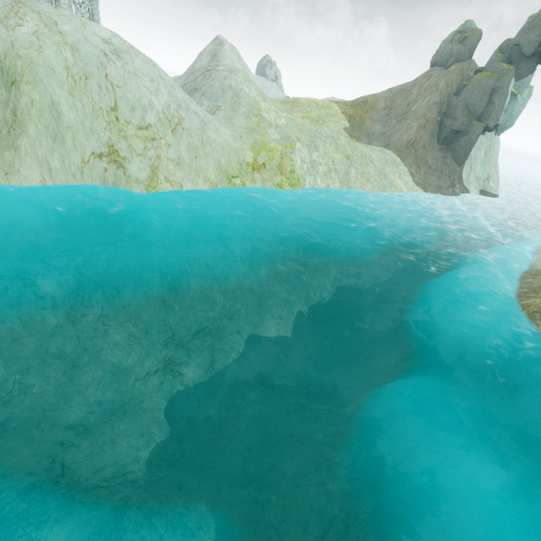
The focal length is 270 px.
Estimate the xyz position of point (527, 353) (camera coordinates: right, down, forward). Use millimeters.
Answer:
(11657, 3771, 12250)

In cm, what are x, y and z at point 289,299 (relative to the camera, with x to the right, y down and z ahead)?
(137, 210, 1947)

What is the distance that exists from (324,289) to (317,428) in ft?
40.7

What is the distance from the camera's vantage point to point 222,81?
26.1 meters

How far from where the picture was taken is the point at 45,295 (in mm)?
13609

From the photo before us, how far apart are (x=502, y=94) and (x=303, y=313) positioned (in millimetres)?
38277

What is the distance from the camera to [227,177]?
71.7 feet

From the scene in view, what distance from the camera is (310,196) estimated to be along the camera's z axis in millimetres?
25641

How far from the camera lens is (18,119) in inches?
583

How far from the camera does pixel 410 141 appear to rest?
117 ft

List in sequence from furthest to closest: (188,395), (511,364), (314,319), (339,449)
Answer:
(314,319), (188,395), (511,364), (339,449)

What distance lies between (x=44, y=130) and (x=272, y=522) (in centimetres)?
2171

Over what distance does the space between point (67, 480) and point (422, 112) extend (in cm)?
4767

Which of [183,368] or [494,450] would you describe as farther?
[183,368]

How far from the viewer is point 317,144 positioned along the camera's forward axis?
27422mm

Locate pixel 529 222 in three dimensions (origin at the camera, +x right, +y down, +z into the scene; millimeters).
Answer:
(48160, -8878, 50281)

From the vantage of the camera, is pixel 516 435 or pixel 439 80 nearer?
pixel 516 435

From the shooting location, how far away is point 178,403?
14.9 meters

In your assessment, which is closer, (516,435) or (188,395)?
(516,435)

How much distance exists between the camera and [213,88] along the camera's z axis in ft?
84.9

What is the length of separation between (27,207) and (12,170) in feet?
7.56

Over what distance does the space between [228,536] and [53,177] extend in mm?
19507

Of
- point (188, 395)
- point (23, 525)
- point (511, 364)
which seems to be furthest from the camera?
point (188, 395)
